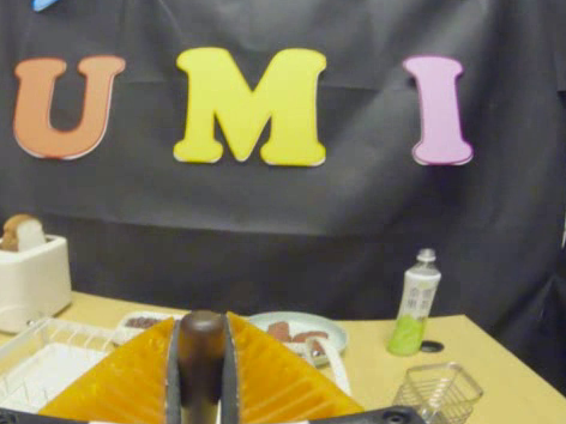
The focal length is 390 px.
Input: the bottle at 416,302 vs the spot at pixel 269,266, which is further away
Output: the spot at pixel 269,266
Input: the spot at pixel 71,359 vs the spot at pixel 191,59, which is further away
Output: the spot at pixel 191,59
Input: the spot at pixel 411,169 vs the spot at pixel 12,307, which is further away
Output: the spot at pixel 411,169
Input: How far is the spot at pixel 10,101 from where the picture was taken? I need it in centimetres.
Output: 77.2 cm
